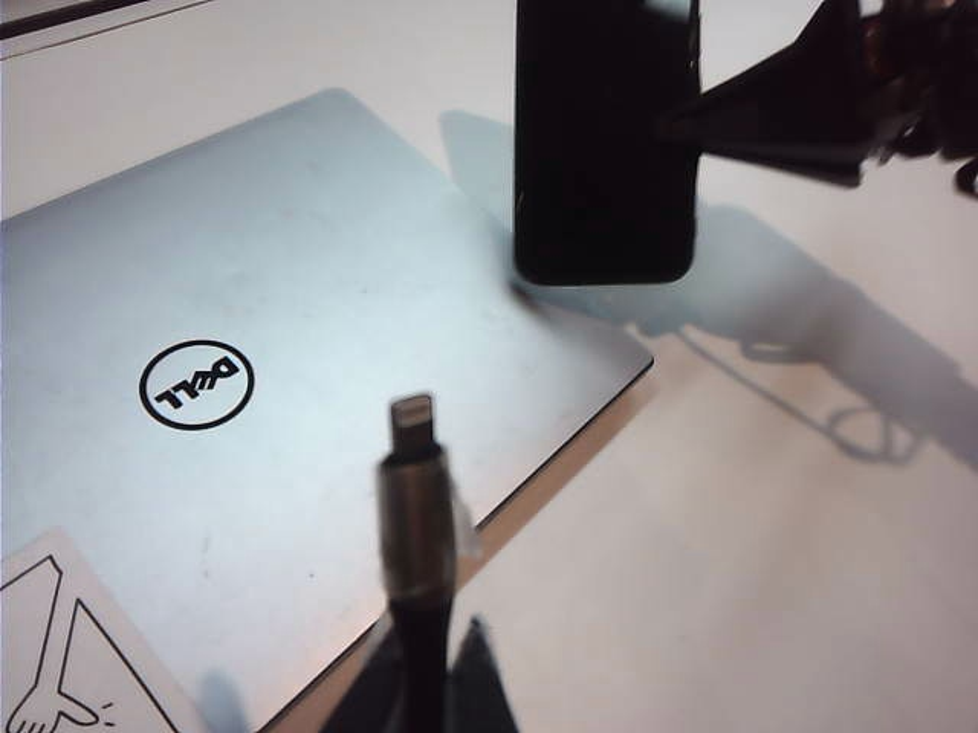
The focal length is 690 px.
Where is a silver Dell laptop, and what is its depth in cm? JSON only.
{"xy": [222, 312], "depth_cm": 28.6}
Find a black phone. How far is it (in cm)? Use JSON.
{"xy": [602, 191], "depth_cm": 30.2}
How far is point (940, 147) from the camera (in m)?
0.25
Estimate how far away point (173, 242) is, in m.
0.30
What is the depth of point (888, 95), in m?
0.24
